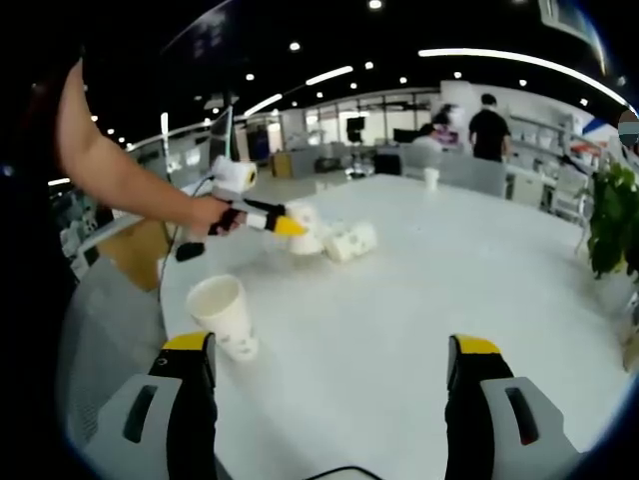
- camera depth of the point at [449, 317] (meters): 0.260
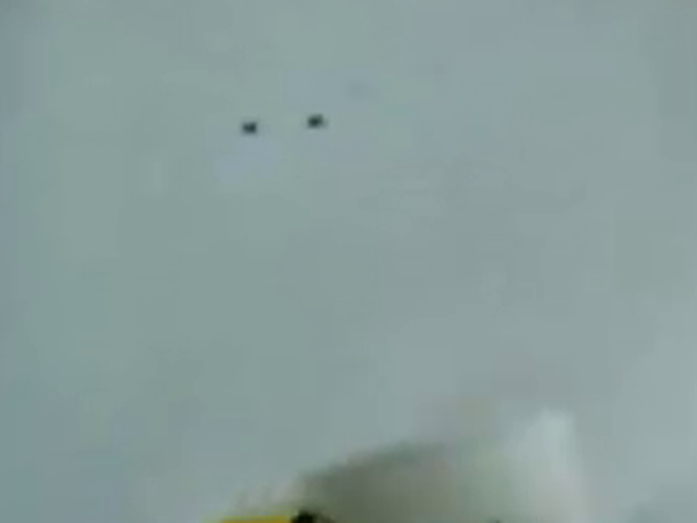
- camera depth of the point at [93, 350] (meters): 0.214
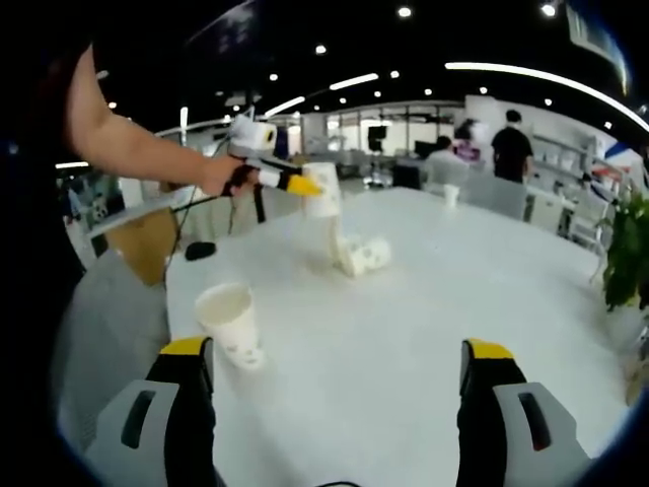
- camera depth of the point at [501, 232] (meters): 0.590
